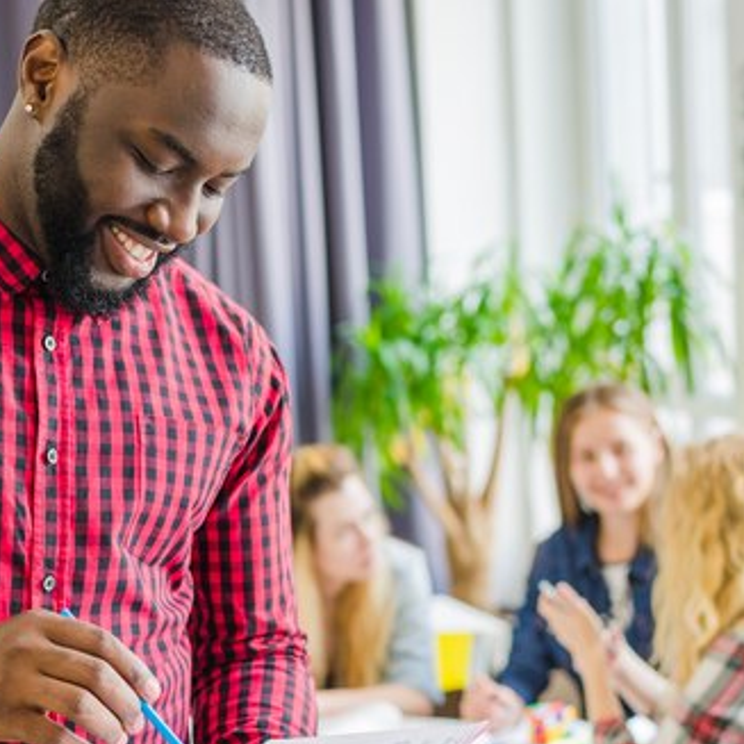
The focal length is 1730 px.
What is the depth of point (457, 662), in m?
4.129
